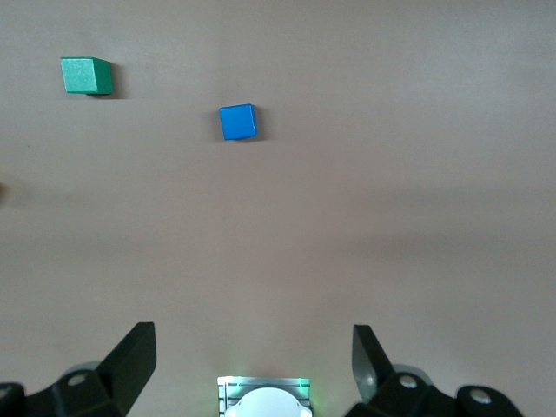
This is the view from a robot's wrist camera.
Q: Please say distance from gripper finger tip until the small blue cube at [238, 121]. (Unit: millimeters)
A: 407 mm
